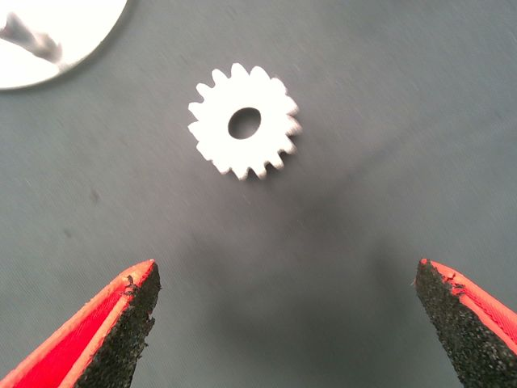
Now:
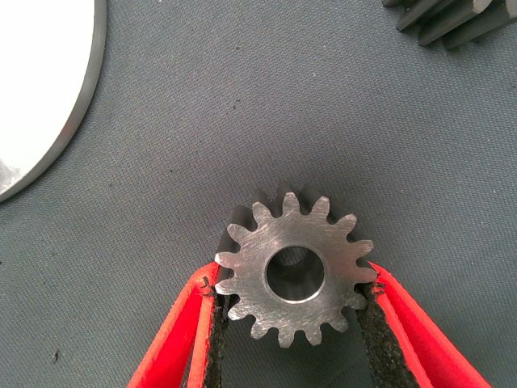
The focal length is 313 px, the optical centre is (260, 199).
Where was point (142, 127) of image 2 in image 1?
[170, 29]
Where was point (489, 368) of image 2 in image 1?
[416, 227]
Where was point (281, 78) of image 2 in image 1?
out of view
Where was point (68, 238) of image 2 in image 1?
[112, 108]
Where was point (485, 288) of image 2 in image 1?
[414, 164]
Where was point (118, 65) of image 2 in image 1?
out of view
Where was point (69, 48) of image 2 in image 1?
out of view
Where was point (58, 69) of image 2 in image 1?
out of view
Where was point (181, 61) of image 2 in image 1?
out of view
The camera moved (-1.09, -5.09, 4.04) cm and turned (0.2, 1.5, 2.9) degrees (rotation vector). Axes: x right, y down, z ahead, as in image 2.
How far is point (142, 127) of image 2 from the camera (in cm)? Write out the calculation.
In image 1: (170, 29)
Lens distortion: small
Corrected for the turn = (170, 29) rotated by (-0.2, -1.5, -2.9) degrees = (153, 34)
Shift in y = 34 - 127 = -93 px
Pixels from centre = 34 - 199 = -165 px
Depth = (focal length × move down - pixels from centre × move ahead) / shift = (313 × (-5.09) - (-165) × 4.04) / (-93) = (-1593.17 - (-666.6)) / (-93) = -926.57 / (-93) = 10.0 cm
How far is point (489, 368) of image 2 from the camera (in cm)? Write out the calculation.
In image 1: (416, 227)
Lens distortion: small
Corrected for the turn = (416, 227) rotated by (-0.2, -1.5, -2.9) degrees = (407, 220)
Shift in y = 220 - 368 = -148 px
Pixels from centre = 220 - 199 = 21 px
Depth = (focal length × move down - pixels from centre × move ahead) / shift = (313 × (-5.09) - 21 × 4.04) / (-148) = (-1593.17 - 84.84) / (-148) = -1678.01 / (-148) = 11.3 cm
